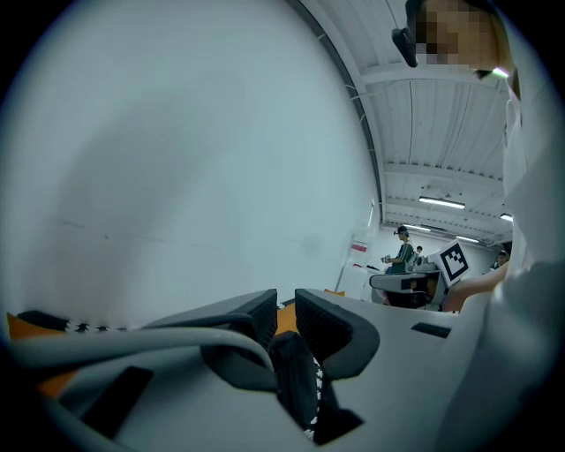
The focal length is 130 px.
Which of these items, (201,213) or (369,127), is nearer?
(201,213)

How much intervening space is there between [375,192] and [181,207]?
3.642 meters

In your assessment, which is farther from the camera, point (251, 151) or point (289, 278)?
point (289, 278)

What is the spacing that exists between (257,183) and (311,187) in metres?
0.362

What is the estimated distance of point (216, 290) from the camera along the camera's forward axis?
0.403 metres

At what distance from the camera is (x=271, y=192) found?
1.711 ft

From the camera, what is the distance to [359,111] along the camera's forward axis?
1.211 metres

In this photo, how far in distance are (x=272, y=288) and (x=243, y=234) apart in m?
0.332

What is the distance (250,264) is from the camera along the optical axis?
1.633 feet

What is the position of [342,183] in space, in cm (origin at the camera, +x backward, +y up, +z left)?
(-107.1, 36.6, -50.9)

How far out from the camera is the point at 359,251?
1.409 meters

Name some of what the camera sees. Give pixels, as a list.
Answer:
- black strap (298, 388)

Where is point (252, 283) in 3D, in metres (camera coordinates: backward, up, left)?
(-0.519, -0.243, 0.133)

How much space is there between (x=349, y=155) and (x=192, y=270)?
1435mm

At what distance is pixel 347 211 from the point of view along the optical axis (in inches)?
49.92

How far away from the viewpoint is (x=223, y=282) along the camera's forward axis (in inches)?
16.59

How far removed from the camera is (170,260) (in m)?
0.289

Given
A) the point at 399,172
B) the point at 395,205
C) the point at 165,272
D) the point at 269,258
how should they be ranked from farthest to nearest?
the point at 395,205 → the point at 399,172 → the point at 269,258 → the point at 165,272
